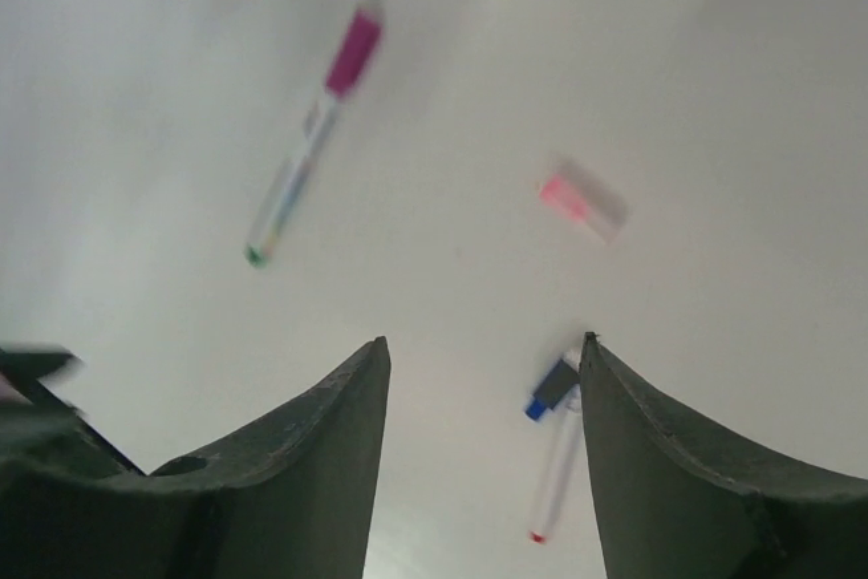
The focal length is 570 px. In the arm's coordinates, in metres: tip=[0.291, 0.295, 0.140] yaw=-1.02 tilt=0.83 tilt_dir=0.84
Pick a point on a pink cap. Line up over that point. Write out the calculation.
Pink cap: at (362, 36)
Spot straight below the gripper: (566, 295)
Offset right in the picture ≈ -0.100 m
Offset up in the picture ≈ 0.125 m
Picture right, in the arm's axes = (cos(yaw), sin(yaw)) = (cos(-1.02), sin(-1.02)) = (0.523, -0.852)
Picture up, in the arm's axes = (-sin(yaw), cos(yaw)) = (0.852, 0.523)
Move = offset right × picture right + offset up × picture up = -0.100 × (0.523, -0.852) + 0.125 × (0.852, 0.523) = (0.054, 0.151) m
New position = tip + move = (0.291, 0.295) + (0.054, 0.151) = (0.345, 0.446) m
Length of the move = √(0.054² + 0.151²) = 0.160 m
Lined up already (within 0.02 m)? 0.160 ≥ 0.02, so no
